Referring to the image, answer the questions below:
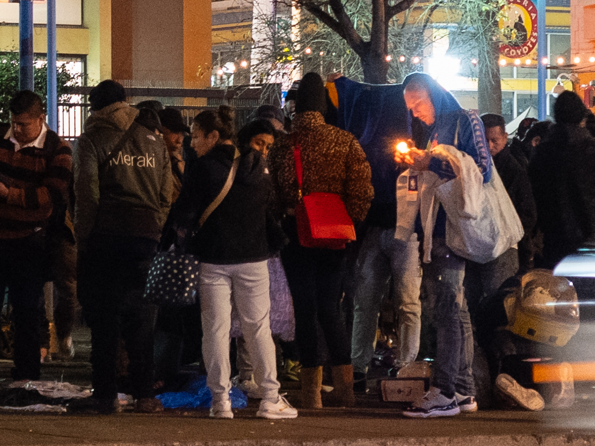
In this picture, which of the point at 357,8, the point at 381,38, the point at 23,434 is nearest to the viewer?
the point at 23,434

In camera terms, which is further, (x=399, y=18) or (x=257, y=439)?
(x=399, y=18)

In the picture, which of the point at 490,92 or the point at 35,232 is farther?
the point at 490,92

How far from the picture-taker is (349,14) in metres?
33.1

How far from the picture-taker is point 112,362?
11997mm

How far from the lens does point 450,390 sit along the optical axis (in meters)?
12.4

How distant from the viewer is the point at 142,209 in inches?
467

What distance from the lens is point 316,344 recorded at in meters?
12.5

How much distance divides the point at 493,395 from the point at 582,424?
10.0 ft

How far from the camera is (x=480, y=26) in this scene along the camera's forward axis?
3225 cm

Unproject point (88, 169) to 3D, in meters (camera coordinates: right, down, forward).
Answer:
(-1.39, -0.35, 12.66)

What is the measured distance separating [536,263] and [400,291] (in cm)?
143

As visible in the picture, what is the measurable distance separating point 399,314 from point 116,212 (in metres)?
2.43

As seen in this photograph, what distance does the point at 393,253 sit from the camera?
42.4 feet

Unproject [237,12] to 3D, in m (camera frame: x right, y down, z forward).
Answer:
(-2.17, -7.57, 68.80)

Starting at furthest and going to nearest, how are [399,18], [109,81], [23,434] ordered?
[399,18], [109,81], [23,434]

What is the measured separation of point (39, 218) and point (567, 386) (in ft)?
12.1

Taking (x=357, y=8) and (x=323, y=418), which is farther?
(x=357, y=8)

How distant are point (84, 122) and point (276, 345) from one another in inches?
294

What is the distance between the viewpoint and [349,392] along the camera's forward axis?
12.8m

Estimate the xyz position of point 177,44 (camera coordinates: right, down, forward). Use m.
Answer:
(-3.05, -4.52, 48.40)

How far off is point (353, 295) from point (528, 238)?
1.28 m

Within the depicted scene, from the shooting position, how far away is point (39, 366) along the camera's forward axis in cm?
1319
